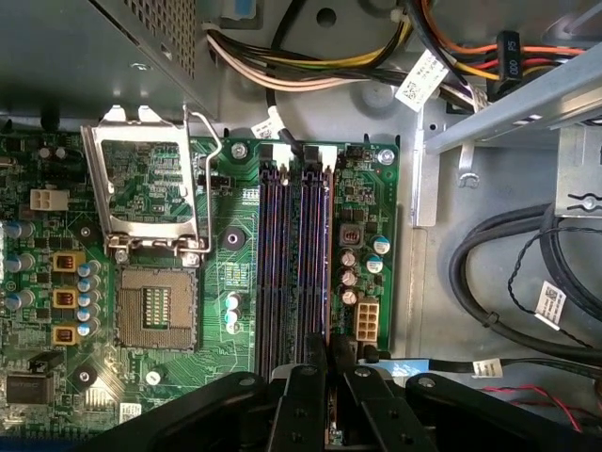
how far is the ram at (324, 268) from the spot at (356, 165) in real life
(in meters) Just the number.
0.053
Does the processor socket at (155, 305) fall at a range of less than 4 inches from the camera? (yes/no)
no
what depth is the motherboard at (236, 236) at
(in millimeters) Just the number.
186
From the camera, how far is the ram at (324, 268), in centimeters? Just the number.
17.3
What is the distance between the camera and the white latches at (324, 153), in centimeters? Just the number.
16.7
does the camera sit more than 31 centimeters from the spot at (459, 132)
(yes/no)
no
